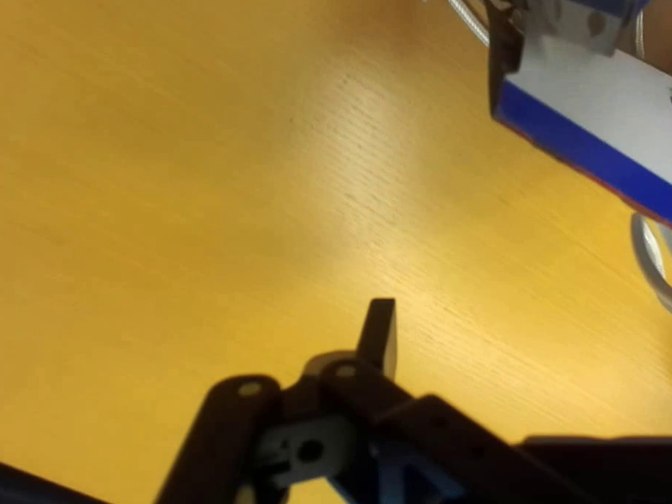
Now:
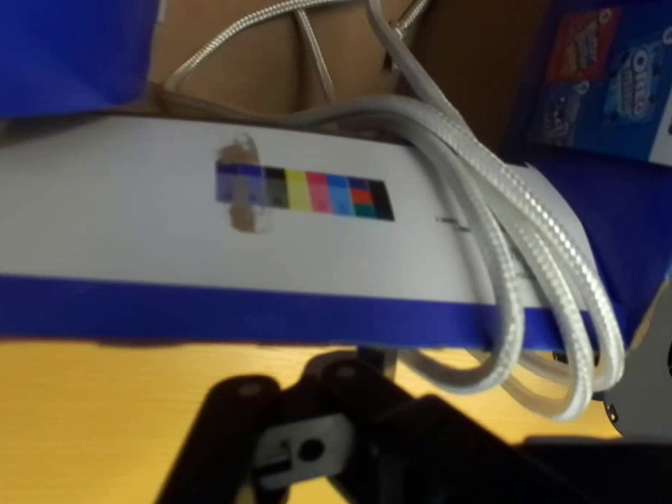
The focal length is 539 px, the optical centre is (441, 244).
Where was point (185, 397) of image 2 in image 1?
[389, 282]
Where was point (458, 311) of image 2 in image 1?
out of view
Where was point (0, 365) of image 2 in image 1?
[280, 199]
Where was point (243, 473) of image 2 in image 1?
on the gripper
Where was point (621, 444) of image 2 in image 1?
on the gripper
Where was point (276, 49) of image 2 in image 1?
hidden
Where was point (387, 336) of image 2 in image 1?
out of view
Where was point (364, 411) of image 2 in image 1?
on the gripper
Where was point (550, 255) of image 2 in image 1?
out of view
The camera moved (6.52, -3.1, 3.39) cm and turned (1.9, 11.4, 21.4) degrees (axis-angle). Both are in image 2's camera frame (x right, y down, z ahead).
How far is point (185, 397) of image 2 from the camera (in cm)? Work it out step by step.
Match in image 1: (389, 282)
Lens distortion: small
Corrected for the turn = (389, 282) rotated by (-1.9, -11.4, -21.4) degrees = (301, 339)
Parallax in x = 301 − 185 = 116 px
Pixels from centre = 301 − 441 = -140 px
Depth = (focal length × move right − pixels from centre × move ahead) / parallax = (539 × 6.52 − (-140) × 3.39) / 116 = (3514.28 − (-474.6)) / 116 = 3988.88 / 116 = 34.4 cm
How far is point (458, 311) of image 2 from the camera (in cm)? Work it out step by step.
Match in image 1: out of view, so can't triangulate
Depth by eye ≈ 12.3 cm
